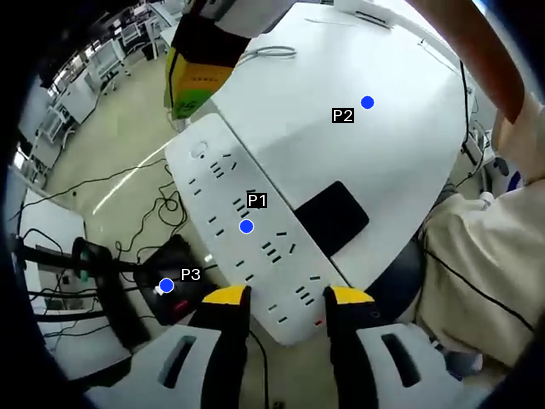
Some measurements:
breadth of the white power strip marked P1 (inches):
2.8
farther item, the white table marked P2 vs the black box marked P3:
black box
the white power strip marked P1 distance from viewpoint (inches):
5.3
